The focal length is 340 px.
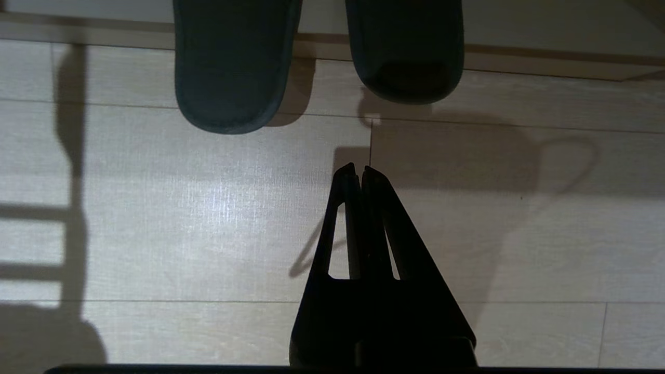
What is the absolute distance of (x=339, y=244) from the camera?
334mm

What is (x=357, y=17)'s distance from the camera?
0.654 ft

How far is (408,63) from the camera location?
0.200 m

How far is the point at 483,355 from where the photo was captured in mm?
356

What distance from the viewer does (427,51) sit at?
0.200m

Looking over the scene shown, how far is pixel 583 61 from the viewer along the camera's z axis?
30.3 centimetres

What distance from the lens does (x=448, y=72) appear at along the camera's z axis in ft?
0.662

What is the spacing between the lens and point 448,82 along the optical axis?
0.670 ft

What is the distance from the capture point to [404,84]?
20.2cm
